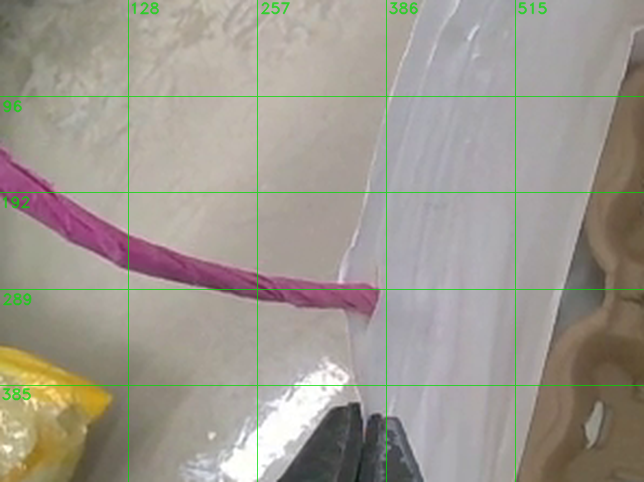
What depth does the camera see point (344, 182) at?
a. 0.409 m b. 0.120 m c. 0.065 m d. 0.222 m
a. 0.409 m
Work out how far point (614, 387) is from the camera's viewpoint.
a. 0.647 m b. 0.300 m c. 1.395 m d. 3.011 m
b. 0.300 m
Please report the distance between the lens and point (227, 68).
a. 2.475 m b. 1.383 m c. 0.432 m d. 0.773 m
c. 0.432 m
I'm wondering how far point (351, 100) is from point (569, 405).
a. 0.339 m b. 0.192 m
b. 0.192 m
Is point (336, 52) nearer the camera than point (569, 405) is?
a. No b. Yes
a. No
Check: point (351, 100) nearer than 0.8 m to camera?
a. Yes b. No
a. Yes
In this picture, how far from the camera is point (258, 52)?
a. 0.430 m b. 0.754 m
a. 0.430 m
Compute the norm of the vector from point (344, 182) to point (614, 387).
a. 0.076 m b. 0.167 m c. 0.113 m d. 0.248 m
b. 0.167 m
